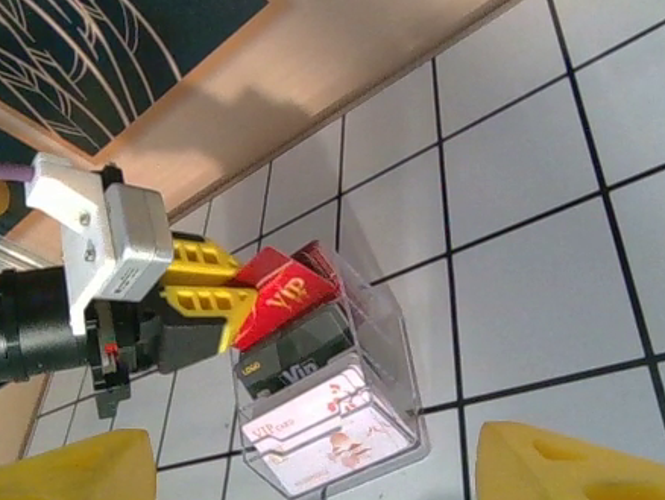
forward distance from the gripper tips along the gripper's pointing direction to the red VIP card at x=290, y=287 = 9.5 inches
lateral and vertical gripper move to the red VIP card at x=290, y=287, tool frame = Left: 0.3 inches, down: 4.6 inches
